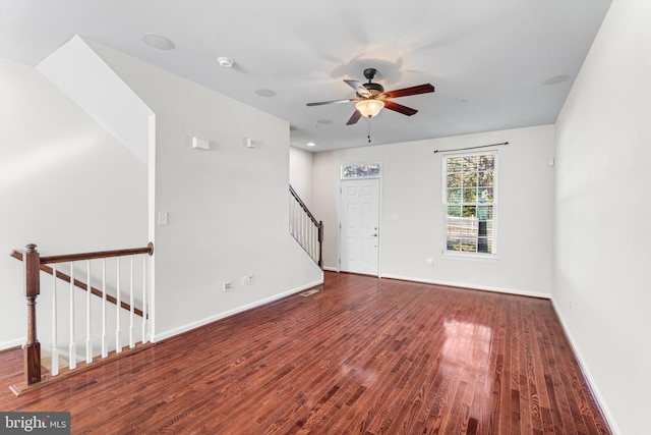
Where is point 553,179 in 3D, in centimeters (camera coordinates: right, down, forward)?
(359, -59, 473)

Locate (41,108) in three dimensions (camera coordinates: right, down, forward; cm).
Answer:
(-303, -116, 321)

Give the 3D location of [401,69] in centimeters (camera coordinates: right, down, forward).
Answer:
(77, -150, 306)

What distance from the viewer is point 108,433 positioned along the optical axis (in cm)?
184

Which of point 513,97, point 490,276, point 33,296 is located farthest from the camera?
point 490,276

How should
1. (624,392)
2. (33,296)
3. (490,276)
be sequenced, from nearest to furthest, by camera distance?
(624,392) < (33,296) < (490,276)

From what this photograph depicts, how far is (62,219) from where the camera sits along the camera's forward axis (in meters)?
3.38

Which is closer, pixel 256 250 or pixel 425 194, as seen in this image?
pixel 256 250

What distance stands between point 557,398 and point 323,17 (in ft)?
11.0

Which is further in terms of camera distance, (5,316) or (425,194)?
(425,194)

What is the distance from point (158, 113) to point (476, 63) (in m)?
3.25

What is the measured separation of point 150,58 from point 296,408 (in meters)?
3.34

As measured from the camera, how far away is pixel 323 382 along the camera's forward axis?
2.43 meters

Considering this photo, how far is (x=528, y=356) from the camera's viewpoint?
9.56 feet

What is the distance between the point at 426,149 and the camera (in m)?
5.90

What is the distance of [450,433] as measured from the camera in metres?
1.88

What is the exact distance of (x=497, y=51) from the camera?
2717 millimetres

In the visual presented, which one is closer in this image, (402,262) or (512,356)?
(512,356)

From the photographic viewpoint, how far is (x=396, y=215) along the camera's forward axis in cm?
622

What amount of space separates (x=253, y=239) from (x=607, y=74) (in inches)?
156

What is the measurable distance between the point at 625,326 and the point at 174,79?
14.1 ft

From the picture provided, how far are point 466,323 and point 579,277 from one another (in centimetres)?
132

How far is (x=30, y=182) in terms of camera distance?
314 centimetres
